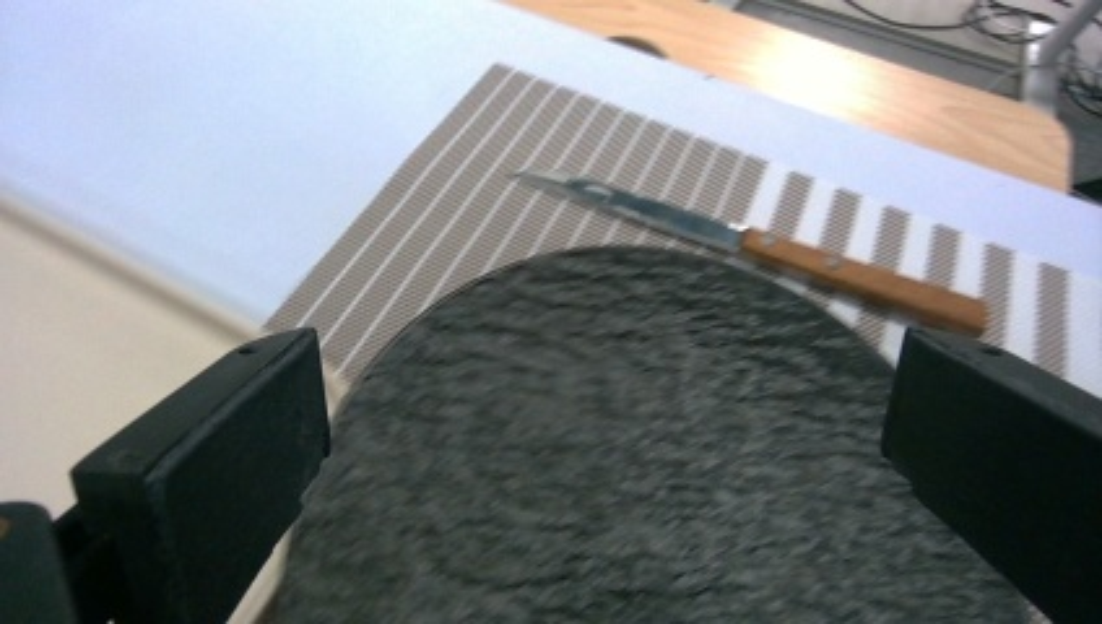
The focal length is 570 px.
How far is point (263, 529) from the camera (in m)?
0.073
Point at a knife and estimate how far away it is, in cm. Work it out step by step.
Position in the image: (939, 305)
Opposite edges: (533, 172), (984, 322)
Apparent size = √((984 − 533)² + (322 − 172)²) = 475 px
Real size ≈ 19.5 cm
Depth = focal length × real size / apparent size = 570 × 19.5 / 475 = 23.4 cm
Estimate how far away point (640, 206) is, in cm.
25.4
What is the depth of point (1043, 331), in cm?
22.9
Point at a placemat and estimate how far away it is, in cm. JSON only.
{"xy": [606, 464], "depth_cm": 18.6}
